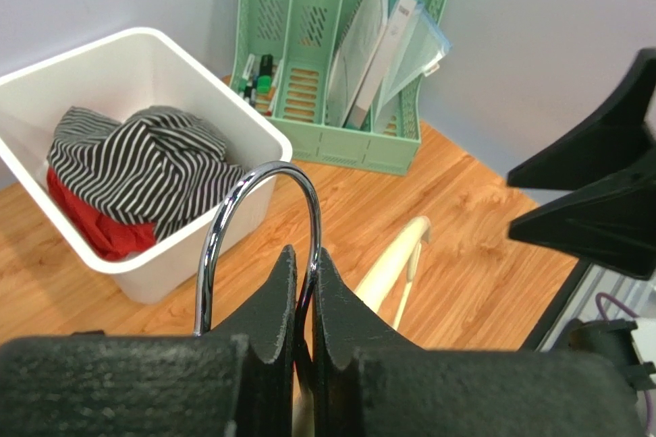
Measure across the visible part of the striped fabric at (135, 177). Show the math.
True size ≈ 15.3 cm
Endpoints: (114, 218), (172, 107)
Size in pixels = √((172 − 114)² + (218 − 107)²) = 125 px
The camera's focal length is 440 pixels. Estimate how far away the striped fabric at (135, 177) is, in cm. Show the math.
Distance from the camera = focal length × true size ÷ size in pixels = 440 × 15.3 ÷ 125 = 53.9 cm
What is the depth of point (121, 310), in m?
0.585
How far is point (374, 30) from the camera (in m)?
0.628
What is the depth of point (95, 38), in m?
0.640
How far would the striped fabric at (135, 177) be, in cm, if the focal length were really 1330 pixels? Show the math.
Distance from the camera = focal length × true size ÷ size in pixels = 1330 × 15.3 ÷ 125 = 162.8 cm
